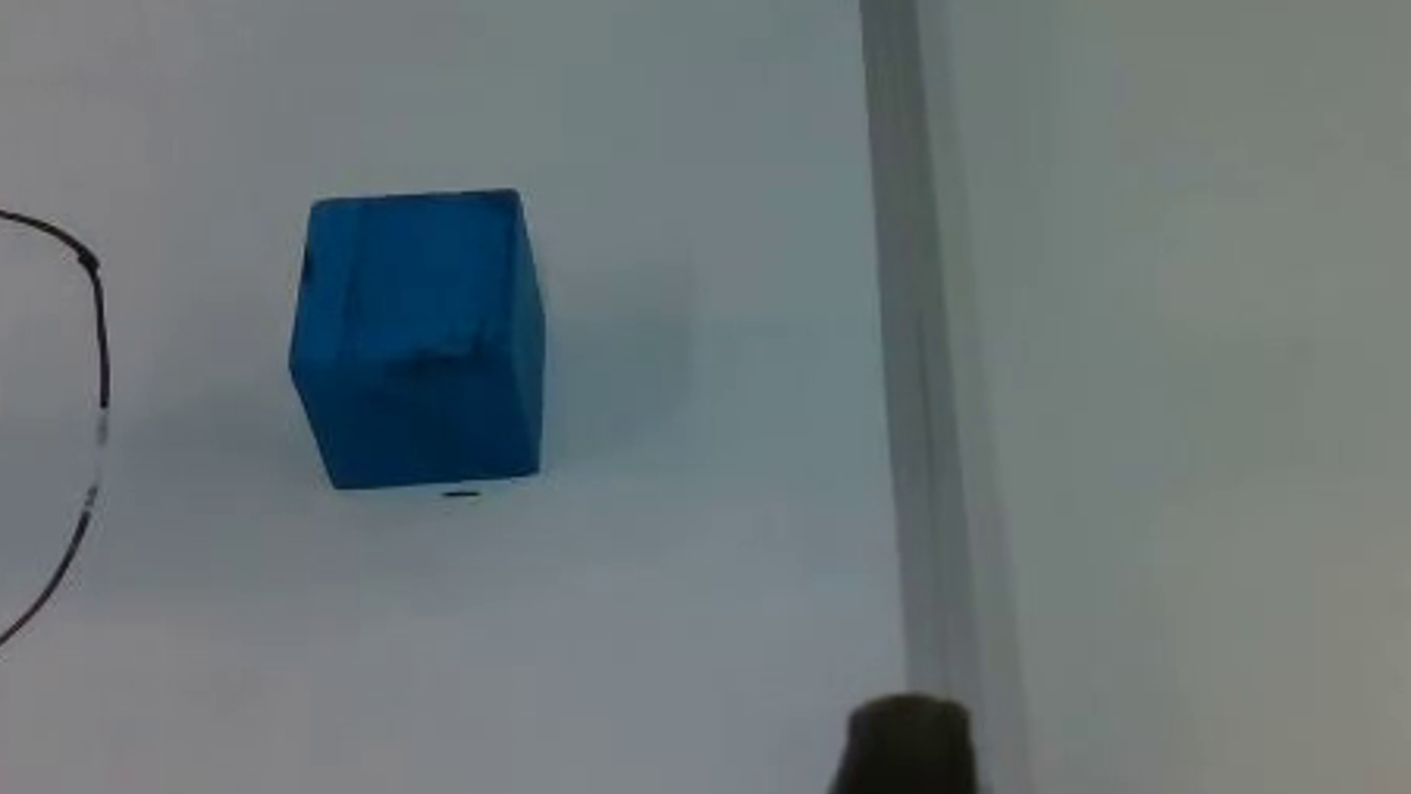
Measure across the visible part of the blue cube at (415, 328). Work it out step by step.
Physical span ~ 6.7 cm
Edge pixels: (409, 197), (424, 485)
Apparent span = sqrt((424 - 409)**2 + (485 - 197)**2) = 288 px
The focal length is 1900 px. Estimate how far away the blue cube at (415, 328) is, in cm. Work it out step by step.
Distance = focal length * physical span / apparent span = 1900 * 6.7 / 288 = 44.2 cm
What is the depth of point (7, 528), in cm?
45.2
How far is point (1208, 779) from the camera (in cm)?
40.5
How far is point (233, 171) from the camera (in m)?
0.527
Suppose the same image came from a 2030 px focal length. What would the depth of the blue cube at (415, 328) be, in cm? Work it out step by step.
Distance = focal length * physical span / apparent span = 2030 * 6.7 / 288 = 47.2 cm
